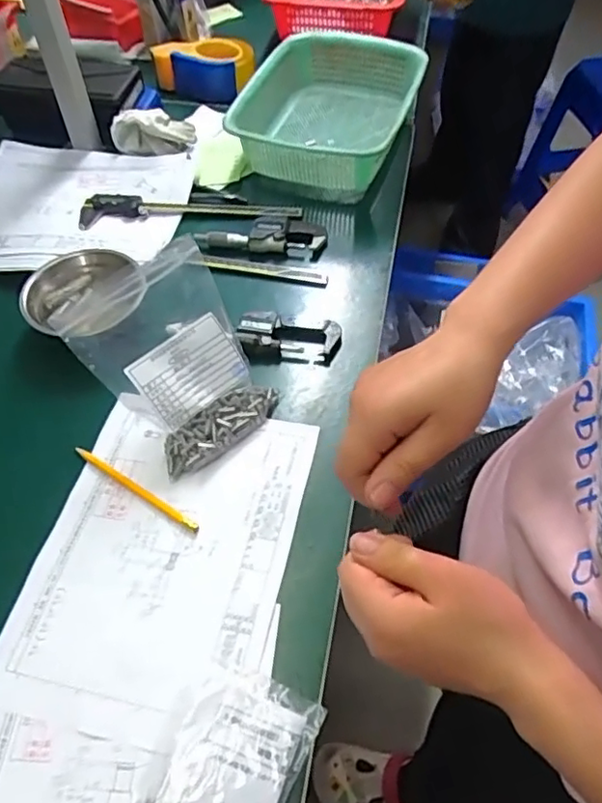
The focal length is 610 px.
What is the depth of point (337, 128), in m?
0.791
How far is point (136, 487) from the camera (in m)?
0.558
